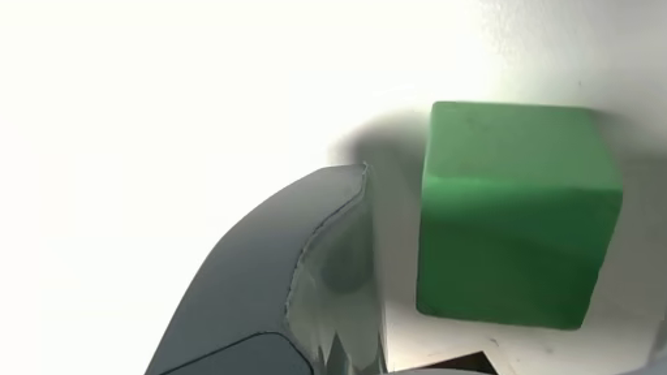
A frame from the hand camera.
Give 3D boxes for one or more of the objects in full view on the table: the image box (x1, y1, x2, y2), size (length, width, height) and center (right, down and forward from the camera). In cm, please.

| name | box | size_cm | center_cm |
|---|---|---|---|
| green cube | [417, 102, 623, 329] | [3.8, 3.5, 4.5] | [4.2, 0.3, 12.2] |

